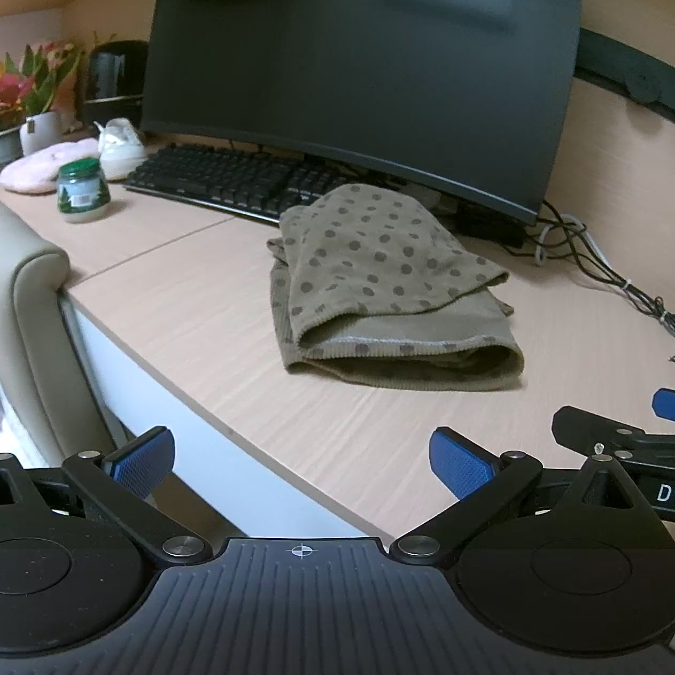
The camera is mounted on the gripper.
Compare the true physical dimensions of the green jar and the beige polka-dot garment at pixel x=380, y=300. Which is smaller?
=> green jar
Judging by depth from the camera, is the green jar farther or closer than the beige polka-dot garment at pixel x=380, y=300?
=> farther
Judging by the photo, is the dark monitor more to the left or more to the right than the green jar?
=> right
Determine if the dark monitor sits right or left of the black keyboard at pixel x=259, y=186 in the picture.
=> right
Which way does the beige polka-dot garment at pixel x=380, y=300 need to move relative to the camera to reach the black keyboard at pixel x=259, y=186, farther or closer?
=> farther
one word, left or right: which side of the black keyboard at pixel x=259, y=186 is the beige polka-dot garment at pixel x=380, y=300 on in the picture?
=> right
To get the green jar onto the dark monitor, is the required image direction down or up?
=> up
